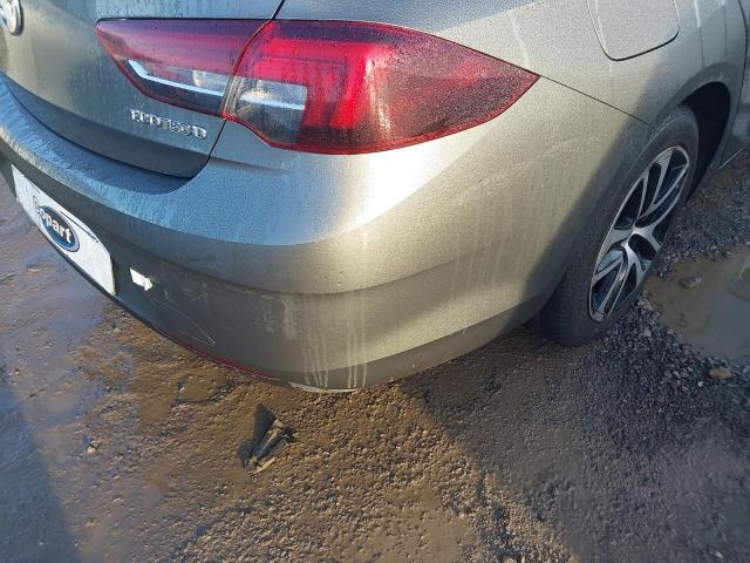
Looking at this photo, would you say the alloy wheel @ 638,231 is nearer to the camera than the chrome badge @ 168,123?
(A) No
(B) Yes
A
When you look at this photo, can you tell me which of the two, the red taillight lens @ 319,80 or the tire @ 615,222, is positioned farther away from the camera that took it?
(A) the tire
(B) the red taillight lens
A
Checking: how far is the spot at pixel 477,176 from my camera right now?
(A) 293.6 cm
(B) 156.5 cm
B
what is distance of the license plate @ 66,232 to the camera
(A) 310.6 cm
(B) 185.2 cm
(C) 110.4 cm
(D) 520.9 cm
B
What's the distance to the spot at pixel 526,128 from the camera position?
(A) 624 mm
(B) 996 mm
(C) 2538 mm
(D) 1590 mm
D
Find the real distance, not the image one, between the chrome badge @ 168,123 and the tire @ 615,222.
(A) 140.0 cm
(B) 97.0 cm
B
